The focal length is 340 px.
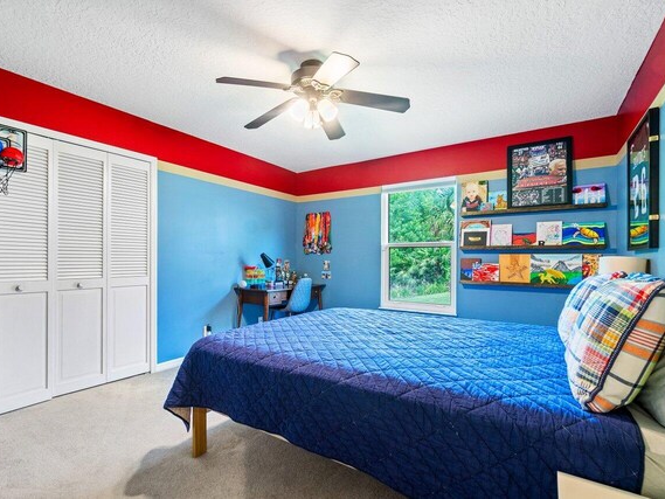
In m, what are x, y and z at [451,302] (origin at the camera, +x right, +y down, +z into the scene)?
(1.34, 0.59, 3.88)

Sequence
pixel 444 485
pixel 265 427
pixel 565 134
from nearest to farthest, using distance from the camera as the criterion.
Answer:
pixel 444 485 → pixel 265 427 → pixel 565 134

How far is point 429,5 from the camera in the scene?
178 cm

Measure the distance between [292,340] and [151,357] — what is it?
81.3 inches

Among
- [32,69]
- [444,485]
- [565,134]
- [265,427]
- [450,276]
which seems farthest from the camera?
[450,276]

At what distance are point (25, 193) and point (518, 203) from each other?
13.9ft

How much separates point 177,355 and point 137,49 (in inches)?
108

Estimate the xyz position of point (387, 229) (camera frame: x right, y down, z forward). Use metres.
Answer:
(0.70, -0.25, 4.38)

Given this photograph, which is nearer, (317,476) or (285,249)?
(317,476)

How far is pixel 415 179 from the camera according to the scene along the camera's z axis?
4.12 m

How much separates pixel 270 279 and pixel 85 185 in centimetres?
229

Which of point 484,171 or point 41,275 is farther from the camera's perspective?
point 484,171

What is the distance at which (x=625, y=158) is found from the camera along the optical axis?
8.98ft

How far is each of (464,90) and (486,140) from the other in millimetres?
1189

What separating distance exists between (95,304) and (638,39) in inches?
167

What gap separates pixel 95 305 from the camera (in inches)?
111

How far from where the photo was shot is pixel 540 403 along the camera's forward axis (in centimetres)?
113

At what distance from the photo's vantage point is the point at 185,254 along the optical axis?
355cm

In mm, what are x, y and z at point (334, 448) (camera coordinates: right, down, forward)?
(8, 813, 1393)

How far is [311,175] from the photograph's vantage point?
4.98 m

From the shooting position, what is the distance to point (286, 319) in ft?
8.28

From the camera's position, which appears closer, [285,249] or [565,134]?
[565,134]

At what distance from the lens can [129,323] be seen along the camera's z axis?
120 inches
